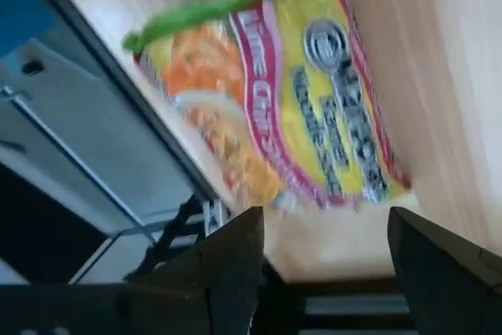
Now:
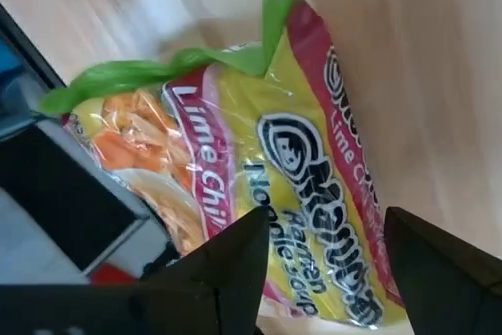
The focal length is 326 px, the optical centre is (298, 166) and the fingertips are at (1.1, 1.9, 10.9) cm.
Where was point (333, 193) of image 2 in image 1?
[354, 75]
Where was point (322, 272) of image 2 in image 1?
[346, 149]
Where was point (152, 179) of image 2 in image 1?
[209, 99]
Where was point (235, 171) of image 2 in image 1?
[281, 77]
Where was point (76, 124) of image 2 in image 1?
[149, 60]
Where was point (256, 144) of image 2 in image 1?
[301, 51]
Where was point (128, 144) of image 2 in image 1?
[192, 70]
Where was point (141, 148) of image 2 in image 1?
[202, 72]
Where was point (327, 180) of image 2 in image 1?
[350, 67]
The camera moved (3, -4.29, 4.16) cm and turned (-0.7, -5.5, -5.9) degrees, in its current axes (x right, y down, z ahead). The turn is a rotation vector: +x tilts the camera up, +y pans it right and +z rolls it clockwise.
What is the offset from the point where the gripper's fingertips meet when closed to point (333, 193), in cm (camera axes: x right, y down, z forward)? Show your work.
Same point in image 1: (354, 75)
Lens distortion: small
Corrected for the turn = (354, 75) rotated by (0.7, 5.5, 5.9) degrees = (397, 77)
Shift in y = 77 - 193 = -116 px
Pixels from centre = 77 - 166 = -89 px
Depth = (focal length * move down - pixels from centre * move ahead) / shift = (326 * (-4.29) - (-89) * 4.16) / (-116) = (-1398.54 - (-370.24)) / (-116) = -1028.3 / (-116) = 8.9 cm
Right of the camera = (x - centre x) * depth / focal length = (333 - 298) * 8.9 / 326 = 1.0 cm
Down from the camera = (y - centre y) * depth / focal length = (193 - 166) * 8.9 / 326 = 0.7 cm
From the fingertips = (right, down, depth) - fingertips = (1.0, 0.7, 8.9) - (1.1, 1.9, 10.9) = (-0.1, -1.2, -2.0) cm
Between the fingers? maybe
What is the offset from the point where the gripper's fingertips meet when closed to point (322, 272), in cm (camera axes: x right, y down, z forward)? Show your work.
Same point in image 1: (346, 149)
Lens distortion: small
Corrected for the turn = (346, 149) rotated by (0.7, 5.5, 5.9) degrees = (380, 151)
Shift in y = 151 - 272 = -121 px
Pixels from centre = 151 - 166 = -15 px
Depth = (focal length * move down - pixels from centre * move ahead) / shift = (326 * (-4.29) - (-15) * 4.16) / (-121) = (-1398.54 - (-62.4)) / (-121) = -1336.14 / (-121) = 11.0 cm
Right of the camera = (x - centre x) * depth / focal length = (322 - 298) * 11.0 / 326 = 0.8 cm
Down from the camera = (y - centre y) * depth / focal length = (272 - 166) * 11.0 / 326 = 3.6 cm
From the fingertips = (right, down, depth) - fingertips = (0.8, 3.6, 11.0) - (1.1, 1.9, 10.9) = (-0.3, 1.7, 0.1) cm
Between the fingers? maybe
